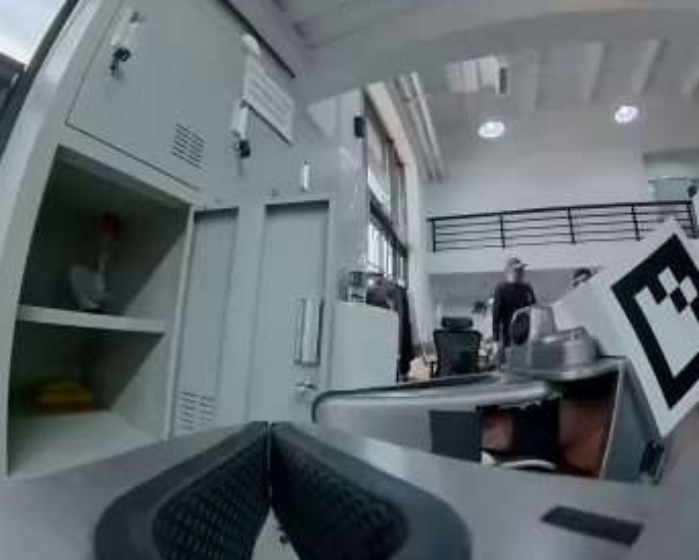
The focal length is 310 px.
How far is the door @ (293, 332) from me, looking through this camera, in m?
Its depth is about 0.42 metres.

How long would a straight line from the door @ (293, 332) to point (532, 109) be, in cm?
That's roughly 651 centimetres.

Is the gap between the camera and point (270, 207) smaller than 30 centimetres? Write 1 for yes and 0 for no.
0

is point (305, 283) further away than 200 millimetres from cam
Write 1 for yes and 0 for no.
1

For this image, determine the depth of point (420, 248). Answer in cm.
The depth is 614 centimetres.

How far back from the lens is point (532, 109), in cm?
About 502 centimetres.

